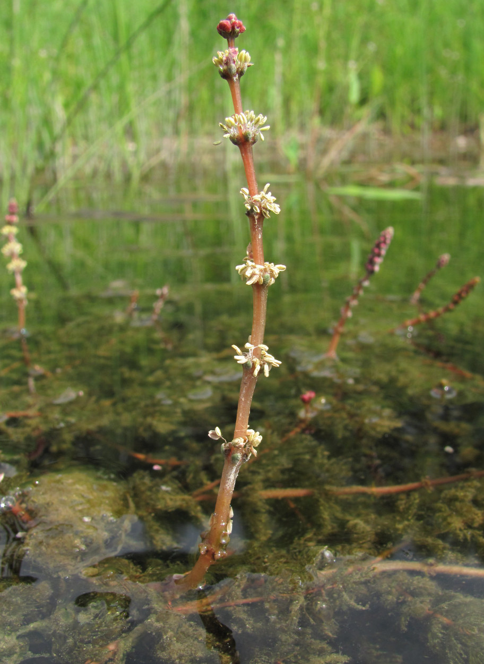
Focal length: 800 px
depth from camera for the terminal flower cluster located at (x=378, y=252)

It's 18.1 centimeters away.

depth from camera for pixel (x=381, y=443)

It's 16.0 centimeters away.

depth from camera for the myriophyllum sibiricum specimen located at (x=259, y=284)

It's 10.2 centimeters away.

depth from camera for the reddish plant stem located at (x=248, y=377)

It's 10.5 centimeters away.

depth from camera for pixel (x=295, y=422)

It's 17.0 centimeters away.

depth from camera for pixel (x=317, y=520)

It's 13.6 centimeters away.

